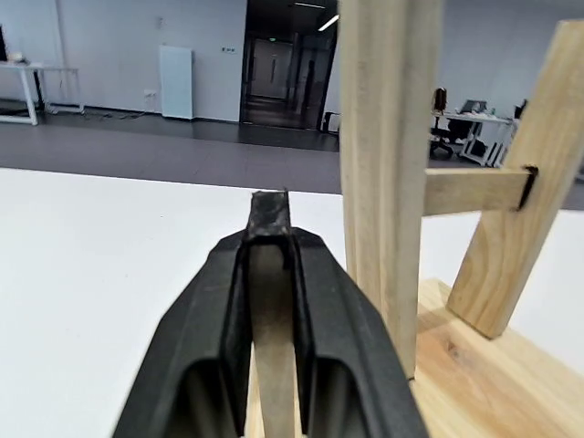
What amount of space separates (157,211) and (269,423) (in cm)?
33.6

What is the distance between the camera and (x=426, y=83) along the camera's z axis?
4.27 inches

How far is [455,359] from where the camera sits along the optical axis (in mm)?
196

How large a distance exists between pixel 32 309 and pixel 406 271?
0.878ft

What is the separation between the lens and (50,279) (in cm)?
24.0

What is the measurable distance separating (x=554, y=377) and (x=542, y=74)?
0.680 feet

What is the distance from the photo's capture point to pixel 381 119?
0.115 m

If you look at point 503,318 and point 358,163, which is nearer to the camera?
point 358,163

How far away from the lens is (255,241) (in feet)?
0.244

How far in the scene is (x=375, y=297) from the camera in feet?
0.484

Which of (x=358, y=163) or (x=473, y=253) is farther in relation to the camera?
(x=473, y=253)

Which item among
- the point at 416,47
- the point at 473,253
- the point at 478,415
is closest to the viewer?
the point at 416,47

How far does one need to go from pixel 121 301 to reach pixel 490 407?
271 mm

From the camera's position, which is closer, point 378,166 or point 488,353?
point 378,166

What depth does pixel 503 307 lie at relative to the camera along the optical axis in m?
0.207

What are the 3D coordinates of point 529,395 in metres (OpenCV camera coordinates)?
(0.156, 0.107, 0.177)

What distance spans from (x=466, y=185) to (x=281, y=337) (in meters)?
0.144

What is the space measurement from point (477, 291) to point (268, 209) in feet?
0.697

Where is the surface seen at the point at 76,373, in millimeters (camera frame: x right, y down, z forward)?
(-131, 89, 170)

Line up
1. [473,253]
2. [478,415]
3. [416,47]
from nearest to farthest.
[416,47]
[478,415]
[473,253]

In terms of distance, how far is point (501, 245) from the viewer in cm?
20.4

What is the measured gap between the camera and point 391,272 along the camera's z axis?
0.137 m

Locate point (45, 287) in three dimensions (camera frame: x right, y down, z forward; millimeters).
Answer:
(-204, 49, 231)
